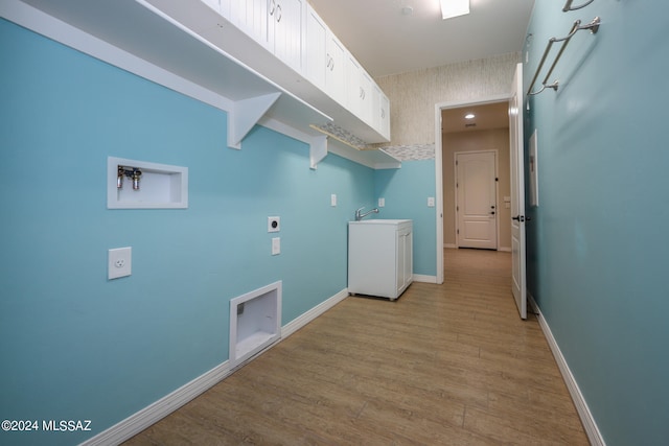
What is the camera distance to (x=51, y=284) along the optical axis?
3.15 ft

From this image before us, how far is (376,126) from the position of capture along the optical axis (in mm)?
3094

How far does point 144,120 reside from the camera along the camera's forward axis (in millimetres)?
1231

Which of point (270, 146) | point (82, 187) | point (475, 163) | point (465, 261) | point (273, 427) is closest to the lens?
point (82, 187)

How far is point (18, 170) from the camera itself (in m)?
0.89

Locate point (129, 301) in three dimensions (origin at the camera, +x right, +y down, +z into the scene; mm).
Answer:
(-852, 325, 1171)

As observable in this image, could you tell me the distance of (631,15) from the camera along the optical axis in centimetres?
88

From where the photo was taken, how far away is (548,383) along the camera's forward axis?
155cm

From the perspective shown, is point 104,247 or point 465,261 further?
point 465,261

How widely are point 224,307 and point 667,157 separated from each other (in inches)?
72.9

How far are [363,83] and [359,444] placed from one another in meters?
2.79

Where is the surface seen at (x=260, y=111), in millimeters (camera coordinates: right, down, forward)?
(-412, -625, 1576)

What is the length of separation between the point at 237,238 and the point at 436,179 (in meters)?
2.77

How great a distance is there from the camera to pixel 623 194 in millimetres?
945

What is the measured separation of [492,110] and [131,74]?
5760 millimetres

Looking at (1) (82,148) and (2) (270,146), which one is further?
(2) (270,146)

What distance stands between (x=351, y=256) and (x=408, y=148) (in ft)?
5.58

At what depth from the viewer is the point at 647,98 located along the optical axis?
2.63 feet

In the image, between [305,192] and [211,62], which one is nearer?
[211,62]

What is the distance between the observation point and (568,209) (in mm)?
1562

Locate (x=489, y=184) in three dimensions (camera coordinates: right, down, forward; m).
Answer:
(3.62, -0.90, 6.58)

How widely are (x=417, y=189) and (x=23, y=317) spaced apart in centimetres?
360

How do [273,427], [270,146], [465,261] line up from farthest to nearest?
[465,261]
[270,146]
[273,427]
